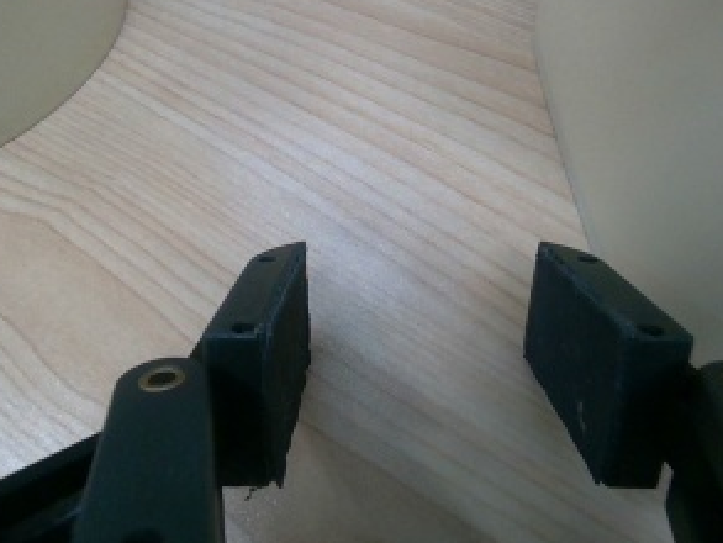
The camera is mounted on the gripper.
1. Report the depth value at the wooden bench at x=336, y=129.
A: 56.4 inches B: 26.1 inches C: 5.6 inches D: 12.1 inches
C
2. Measured from the camera, is pixel x=186, y=159 farther than pixel x=425, y=430?
A: No B: Yes
B
3. Please determine how far apart the wooden bench at x=336, y=129 and pixel x=702, y=381 are.
A: 7.6 inches B: 2.3 inches C: 4.2 inches D: 1.2 inches
C
4. How far does pixel x=660, y=383 lie from the point of view of this shot?
A: 2.6 inches B: 1.3 inches
A
5. Of the two, pixel x=467, y=3 and pixel x=509, y=433, which is closest to the camera?
A: pixel x=467, y=3 B: pixel x=509, y=433
B
6. Quick one: depth of pixel x=702, y=381?
A: 2.5 inches B: 1.2 inches C: 1.7 inches
A
